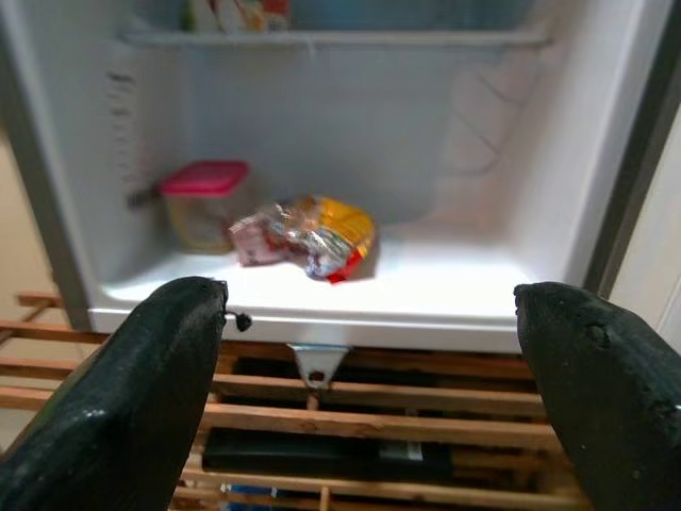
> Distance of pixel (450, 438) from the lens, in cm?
28.1 cm
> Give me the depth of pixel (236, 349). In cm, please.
35.0 cm
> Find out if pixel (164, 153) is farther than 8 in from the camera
yes
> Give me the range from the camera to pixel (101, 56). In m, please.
0.319 m
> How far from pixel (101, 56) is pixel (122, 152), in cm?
7.2 cm
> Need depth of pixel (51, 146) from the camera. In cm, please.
28.4 cm
